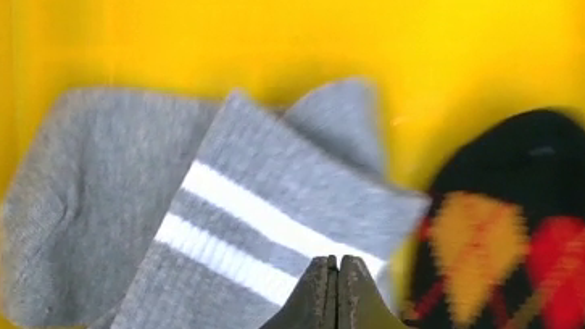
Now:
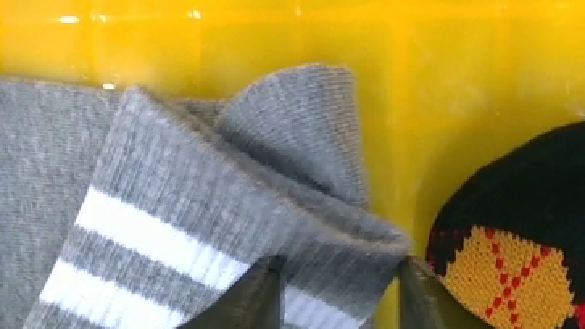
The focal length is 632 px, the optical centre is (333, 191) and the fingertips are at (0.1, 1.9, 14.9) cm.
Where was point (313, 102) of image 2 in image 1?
[357, 103]
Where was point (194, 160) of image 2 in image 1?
[276, 142]
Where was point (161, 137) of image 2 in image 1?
[255, 125]
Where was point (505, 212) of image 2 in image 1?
[476, 178]
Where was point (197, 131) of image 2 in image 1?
[281, 121]
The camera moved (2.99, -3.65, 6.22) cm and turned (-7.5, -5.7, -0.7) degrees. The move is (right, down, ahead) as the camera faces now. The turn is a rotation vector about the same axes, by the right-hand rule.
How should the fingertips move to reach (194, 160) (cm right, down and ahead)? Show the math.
Match in image 1: (276, 142)
Lens distortion: small
Without the rotation = (276, 142) rotated by (7.5, 5.7, 0.7) degrees = (340, 57)
Shift in x = 340 - 194 = 146 px
Pixels from centre = 340 - 333 = 7 px
Depth = (focal length · move right - pixels from centre · move ahead) / shift = (632 · 2.99 - 7 · 6.22) / 146 = (1889.68 - 43.54) / 146 = 1846.14 / 146 = 12.6 cm
Right of the camera = (x - centre x) · depth / focal length = (194 - 333) · 12.6 / 632 = -2.8 cm
Down from the camera = (y - centre y) · depth / focal length = (160 - 191) · 12.6 / 632 = -0.6 cm
From the fingertips = (right, down, depth) - fingertips = (-2.8, -0.6, 12.6) - (0.1, 1.9, 14.9) = (-2.9, -2.5, -2.3) cm
If I closed now, would that point be between the fingertips? no
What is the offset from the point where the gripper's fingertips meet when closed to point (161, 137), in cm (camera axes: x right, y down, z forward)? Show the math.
Match in image 1: (255, 125)
Lens distortion: small
Without the rotation = (255, 125) rotated by (7.5, 5.7, 0.7) degrees = (319, 40)
Shift in x = 319 - 161 = 158 px
Pixels from centre = 319 - 333 = -14 px
Depth = (focal length · move right - pixels from centre · move ahead) / shift = (632 · 2.99 - (-14) · 6.22) / 158 = (1889.68 - (-87.08)) / 158 = 1976.76 / 158 = 12.5 cm
Right of the camera = (x - centre x) · depth / focal length = (161 - 333) · 12.5 / 632 = -3.4 cm
Down from the camera = (y - centre y) · depth / focal length = (137 - 191) · 12.5 / 632 = -1.1 cm
From the fingertips = (right, down, depth) - fingertips = (-3.4, -1.1, 12.5) - (0.1, 1.9, 14.9) = (-3.5, -3.0, -2.4) cm
If I closed now, would that point be between the fingertips? no
